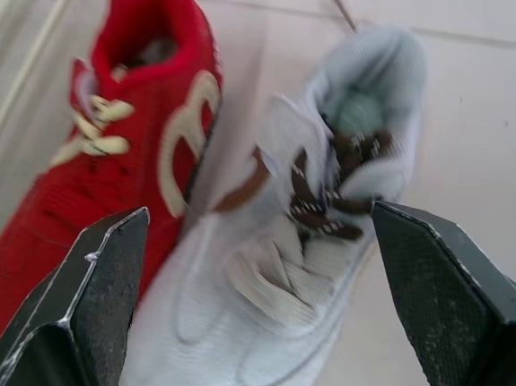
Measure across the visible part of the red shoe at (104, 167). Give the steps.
True size ≈ 6.5 cm
Edge pixels: (61, 148), (185, 204)
Apparent size = √((185 − 61)² + (204 − 148)²) = 136 px
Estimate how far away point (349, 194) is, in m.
0.119
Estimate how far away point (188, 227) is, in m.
0.175
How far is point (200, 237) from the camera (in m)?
0.145
